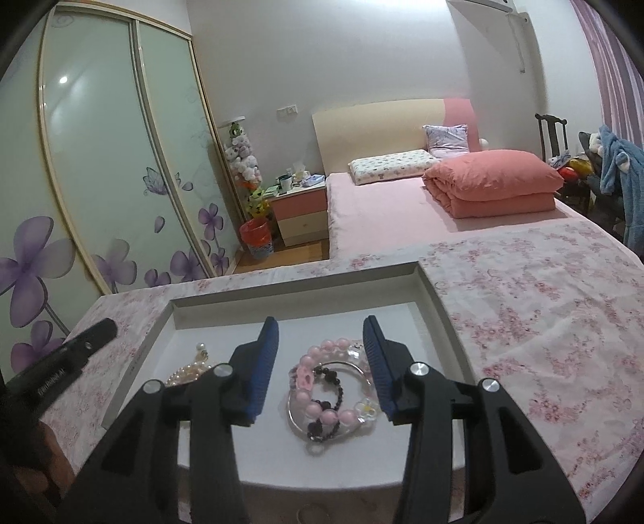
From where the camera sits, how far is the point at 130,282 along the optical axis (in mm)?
942

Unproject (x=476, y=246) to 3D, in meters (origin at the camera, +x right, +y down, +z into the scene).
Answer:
(0.225, -0.025, 0.308)

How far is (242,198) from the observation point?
7.008 ft

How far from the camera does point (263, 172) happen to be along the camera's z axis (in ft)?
6.969

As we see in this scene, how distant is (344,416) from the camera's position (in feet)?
0.502

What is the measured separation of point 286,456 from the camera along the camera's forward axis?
0.467ft

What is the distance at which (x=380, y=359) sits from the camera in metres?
0.091

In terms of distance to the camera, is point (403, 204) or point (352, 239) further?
point (403, 204)

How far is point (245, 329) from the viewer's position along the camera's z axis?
0.900 feet

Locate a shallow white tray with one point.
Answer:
[298, 302]

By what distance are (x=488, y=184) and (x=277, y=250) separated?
1681mm

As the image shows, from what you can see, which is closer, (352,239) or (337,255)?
(337,255)

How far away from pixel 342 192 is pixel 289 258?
685 millimetres

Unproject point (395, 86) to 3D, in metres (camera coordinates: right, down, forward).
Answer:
(0.638, -1.525, 1.670)

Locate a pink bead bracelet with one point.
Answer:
(312, 409)

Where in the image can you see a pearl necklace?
(189, 371)

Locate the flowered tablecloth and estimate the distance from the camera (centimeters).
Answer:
(523,302), 20.0 centimeters

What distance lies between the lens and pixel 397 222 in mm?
1110

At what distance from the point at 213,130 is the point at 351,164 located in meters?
1.278

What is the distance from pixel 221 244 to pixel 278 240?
20.98 inches
